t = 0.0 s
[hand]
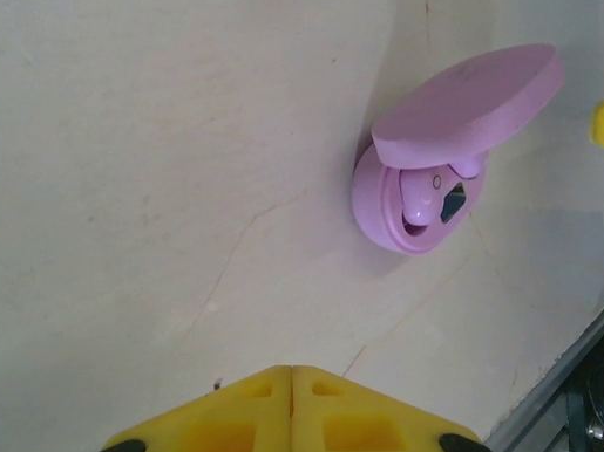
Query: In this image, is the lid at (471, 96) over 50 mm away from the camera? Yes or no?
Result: yes
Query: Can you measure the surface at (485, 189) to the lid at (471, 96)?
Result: The lid at (471, 96) lies at a distance from the surface at (485, 189) of about 93 mm.
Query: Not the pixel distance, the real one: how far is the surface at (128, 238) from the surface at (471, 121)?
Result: The segment joining the surface at (128, 238) and the surface at (471, 121) has a length of 85 mm.
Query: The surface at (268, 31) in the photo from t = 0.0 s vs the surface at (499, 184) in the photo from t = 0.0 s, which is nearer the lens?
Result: Between the surface at (268, 31) in the photo from t = 0.0 s and the surface at (499, 184) in the photo from t = 0.0 s, the lens is nearest to the surface at (268, 31) in the photo from t = 0.0 s.
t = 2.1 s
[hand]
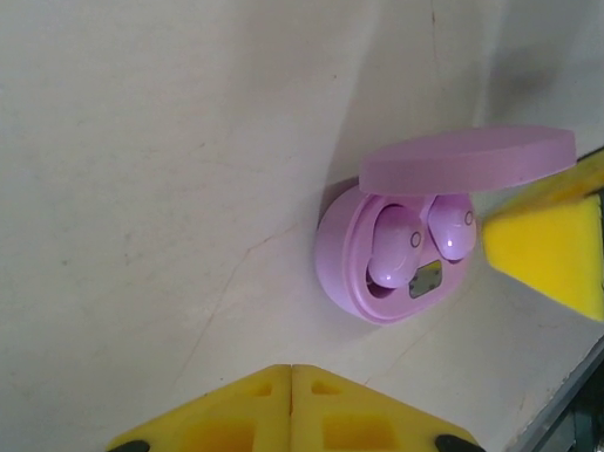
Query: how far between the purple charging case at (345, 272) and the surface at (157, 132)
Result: The 3D distance between the purple charging case at (345, 272) and the surface at (157, 132) comes to 58 mm.
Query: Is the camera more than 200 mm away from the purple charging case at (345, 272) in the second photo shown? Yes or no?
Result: no
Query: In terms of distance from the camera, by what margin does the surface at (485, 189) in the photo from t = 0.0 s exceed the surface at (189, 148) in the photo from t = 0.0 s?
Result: From the viewpoint, the surface at (485, 189) in the photo from t = 0.0 s is farther than the surface at (189, 148) in the photo from t = 0.0 s by approximately 89 mm.
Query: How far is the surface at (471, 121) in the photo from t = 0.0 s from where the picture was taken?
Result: By my estimate, the surface at (471, 121) in the photo from t = 0.0 s is 109 mm from the camera.
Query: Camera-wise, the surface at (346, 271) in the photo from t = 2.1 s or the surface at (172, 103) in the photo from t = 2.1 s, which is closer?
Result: Checking the surface at (346, 271) in the photo from t = 2.1 s against the surface at (172, 103) in the photo from t = 2.1 s, the one with less depth is the surface at (172, 103) in the photo from t = 2.1 s.
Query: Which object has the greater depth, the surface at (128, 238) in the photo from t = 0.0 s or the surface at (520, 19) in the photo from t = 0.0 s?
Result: Ranking the surface at (128, 238) in the photo from t = 0.0 s and the surface at (520, 19) in the photo from t = 0.0 s by depth, the farther comes out as the surface at (520, 19) in the photo from t = 0.0 s.
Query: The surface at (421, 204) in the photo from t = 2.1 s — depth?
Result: The distance between the lens and the surface at (421, 204) in the photo from t = 2.1 s is 133 mm.
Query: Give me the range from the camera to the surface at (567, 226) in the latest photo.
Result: The surface at (567, 226) in the latest photo is at a depth of 127 mm.
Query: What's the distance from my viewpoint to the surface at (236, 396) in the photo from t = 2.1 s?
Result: Looking through the camera, the surface at (236, 396) in the photo from t = 2.1 s is about 78 mm away.
